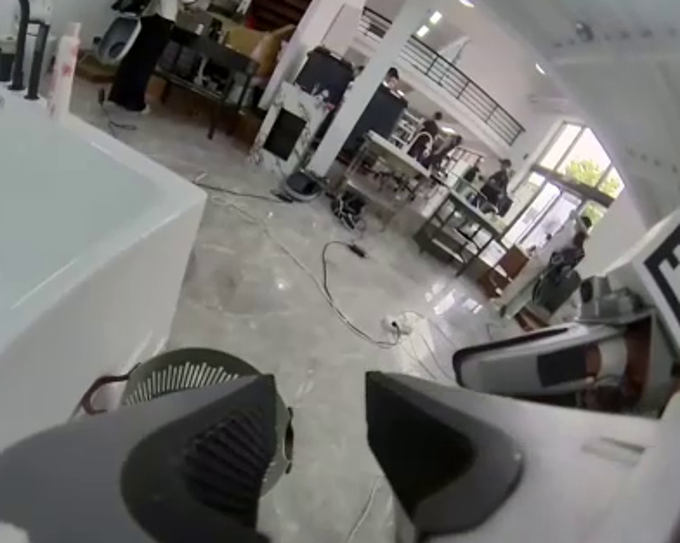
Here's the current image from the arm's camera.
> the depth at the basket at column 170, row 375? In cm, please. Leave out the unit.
51.3
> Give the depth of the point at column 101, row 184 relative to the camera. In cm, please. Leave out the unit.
39.0
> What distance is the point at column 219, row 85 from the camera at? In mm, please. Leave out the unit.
2286
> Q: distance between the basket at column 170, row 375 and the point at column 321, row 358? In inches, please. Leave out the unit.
25.9
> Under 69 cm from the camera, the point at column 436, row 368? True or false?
false
